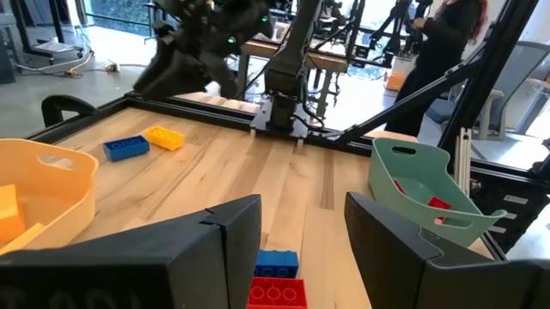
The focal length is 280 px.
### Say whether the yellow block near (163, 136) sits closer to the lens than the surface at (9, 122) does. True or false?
true

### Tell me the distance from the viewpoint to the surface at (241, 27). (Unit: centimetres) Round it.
36 centimetres

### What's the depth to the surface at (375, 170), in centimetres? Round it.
47 centimetres

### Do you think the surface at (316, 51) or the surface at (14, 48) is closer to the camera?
the surface at (316, 51)

